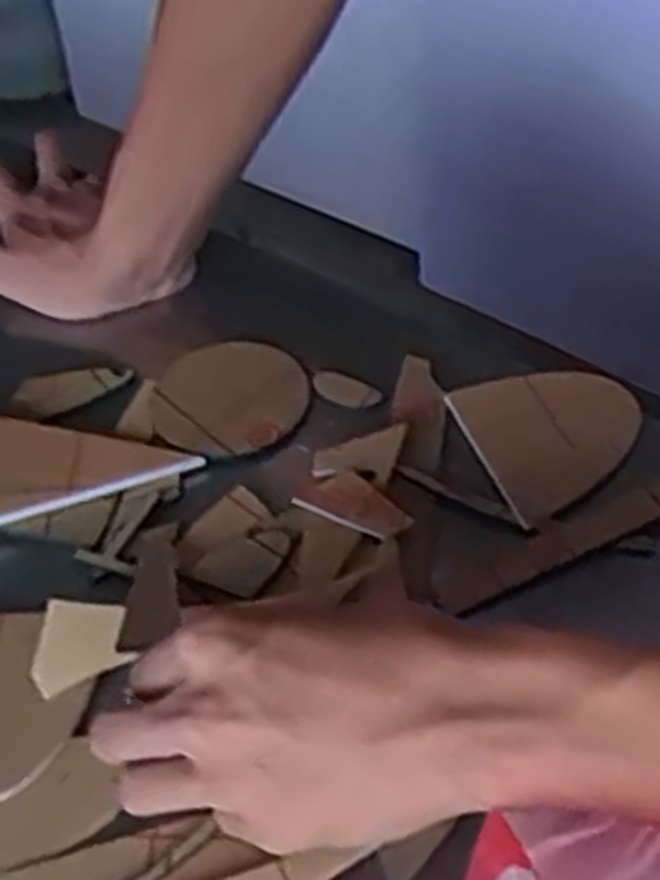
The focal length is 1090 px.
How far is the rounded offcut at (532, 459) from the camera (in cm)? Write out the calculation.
Edges: (490, 480), (630, 392)
Actual size: about 7.2 cm
Size in pixels = sqrt((630 - 490)^2 + (480 - 392)^2) = 165 px
Distance = focal length * actual size / size in pixels = 1090 * 7.2 / 165 = 47.6 cm
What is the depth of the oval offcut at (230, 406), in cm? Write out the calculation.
Edges: (151, 399), (311, 399)
Actual size: about 7.3 cm
Size in pixels = 311 - 151 = 160 px
Distance = focal length * actual size / size in pixels = 1090 * 7.3 / 160 = 49.7 cm
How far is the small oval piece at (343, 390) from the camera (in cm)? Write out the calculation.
Edges: (313, 376), (382, 400)
Actual size: about 3.4 cm
Size in pixels = sqrt((382 - 313)^2 + (400 - 376)^2) = 73 px
Distance = focal length * actual size / size in pixels = 1090 * 3.4 / 73 = 50.8 cm
